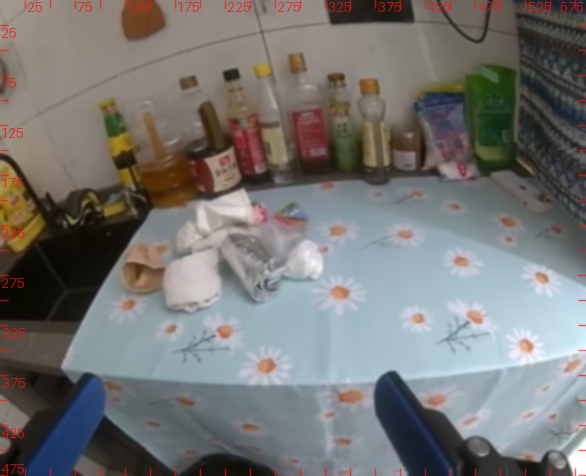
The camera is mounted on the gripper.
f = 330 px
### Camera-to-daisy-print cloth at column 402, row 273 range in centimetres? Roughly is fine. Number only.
42

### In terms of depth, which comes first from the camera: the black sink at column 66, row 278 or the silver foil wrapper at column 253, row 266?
silver foil wrapper

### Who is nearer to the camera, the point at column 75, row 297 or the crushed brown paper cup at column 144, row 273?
crushed brown paper cup at column 144, row 273

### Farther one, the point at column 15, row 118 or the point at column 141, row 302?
point at column 15, row 118

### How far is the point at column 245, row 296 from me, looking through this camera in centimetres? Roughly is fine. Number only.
43

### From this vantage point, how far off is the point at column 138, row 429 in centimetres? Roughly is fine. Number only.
46

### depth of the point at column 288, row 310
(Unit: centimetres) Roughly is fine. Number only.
40

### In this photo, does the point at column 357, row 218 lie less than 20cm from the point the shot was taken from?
no

